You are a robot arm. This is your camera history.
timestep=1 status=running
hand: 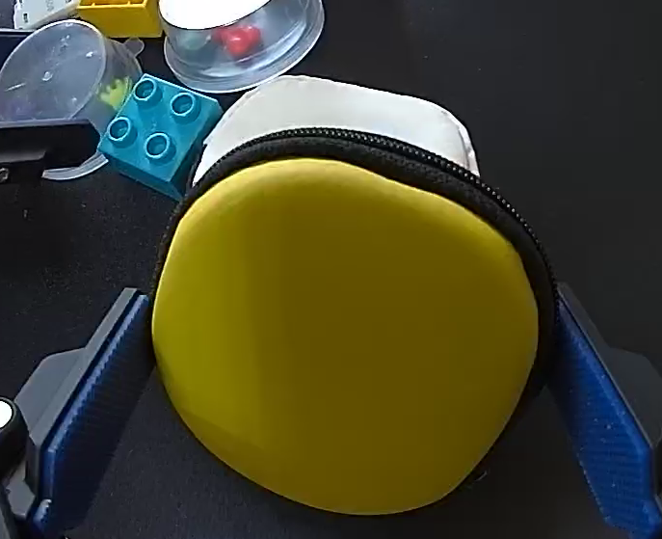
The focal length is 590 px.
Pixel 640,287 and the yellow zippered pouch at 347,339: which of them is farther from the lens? Of pixel 640,287 and the yellow zippered pouch at 347,339, the more remote from the camera is pixel 640,287.
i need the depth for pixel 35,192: Measured from the camera, pixel 35,192 is 20.1 cm away.
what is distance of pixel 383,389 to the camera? The z-distance from the camera to pixel 383,389 is 10.1 cm.
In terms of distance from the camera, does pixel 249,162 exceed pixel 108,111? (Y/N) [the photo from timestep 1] N
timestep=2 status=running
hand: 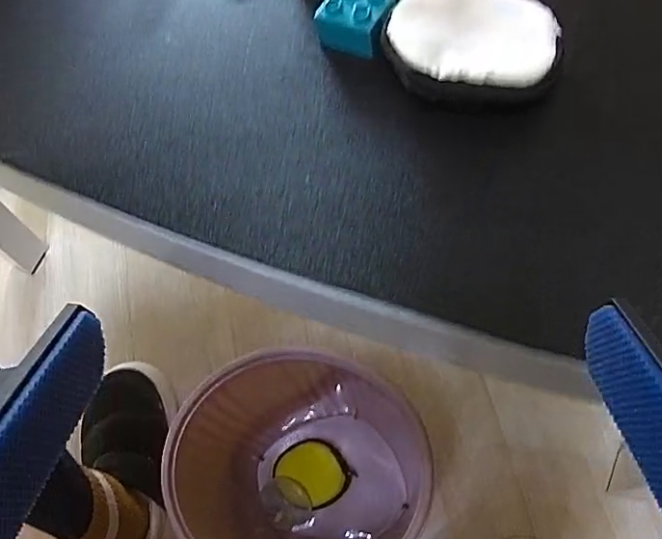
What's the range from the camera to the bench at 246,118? From the viewpoint of this photo, the bench at 246,118 is 27.5 cm away.
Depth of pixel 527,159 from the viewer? The camera is separated from pixel 527,159 by 24.5 cm.
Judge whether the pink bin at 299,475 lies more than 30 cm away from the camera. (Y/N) Y
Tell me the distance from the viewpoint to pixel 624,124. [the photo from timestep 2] The estimated depth of pixel 624,124 from the camera is 24.4 cm.
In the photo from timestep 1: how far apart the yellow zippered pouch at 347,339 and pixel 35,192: The distance from the yellow zippered pouch at 347,339 to pixel 35,192 is 15.6 cm.
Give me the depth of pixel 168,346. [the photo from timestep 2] The depth at pixel 168,346 is 72.1 cm.
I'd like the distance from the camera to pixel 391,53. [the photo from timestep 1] The estimated depth of pixel 391,53 from the camera is 20.0 cm.
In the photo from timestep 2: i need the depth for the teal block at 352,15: By my estimate, the teal block at 352,15 is 26.4 cm from the camera.
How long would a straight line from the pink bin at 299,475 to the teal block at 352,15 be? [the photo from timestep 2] Measured point to point, the pink bin at 299,475 and the teal block at 352,15 are 48.5 cm apart.
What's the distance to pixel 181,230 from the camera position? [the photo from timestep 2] The estimated depth of pixel 181,230 from the camera is 25.4 cm.
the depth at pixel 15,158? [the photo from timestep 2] The distance from the camera to pixel 15,158 is 28.5 cm.
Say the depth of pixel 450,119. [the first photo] Pixel 450,119 sits 17.3 cm from the camera.
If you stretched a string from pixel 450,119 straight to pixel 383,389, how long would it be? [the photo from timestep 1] In the real scene, pixel 450,119 and pixel 383,389 are separated by 10.1 cm, point to point.
